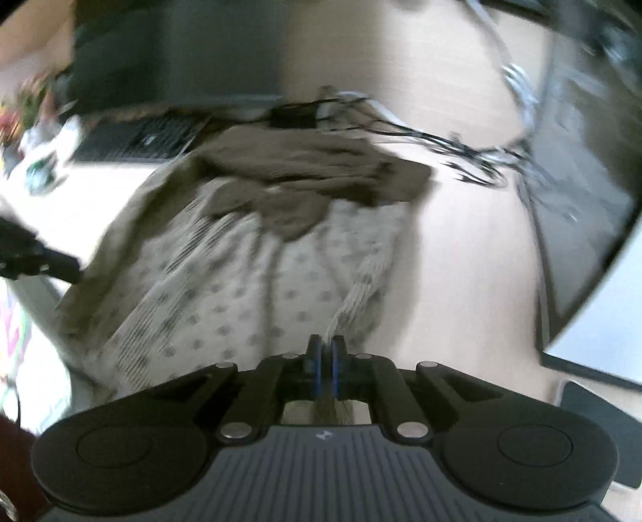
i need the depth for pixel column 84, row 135 52.9 cm
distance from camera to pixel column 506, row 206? 37.2 cm
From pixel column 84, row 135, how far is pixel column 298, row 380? 85.8 cm
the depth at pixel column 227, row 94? 38.9 cm
